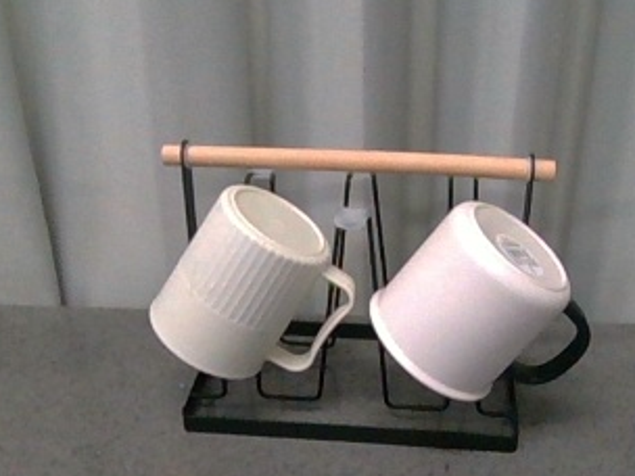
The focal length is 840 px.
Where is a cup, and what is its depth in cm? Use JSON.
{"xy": [253, 262], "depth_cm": 48.0}
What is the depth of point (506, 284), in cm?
45.8
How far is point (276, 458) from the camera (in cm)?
54.5
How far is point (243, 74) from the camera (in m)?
0.63
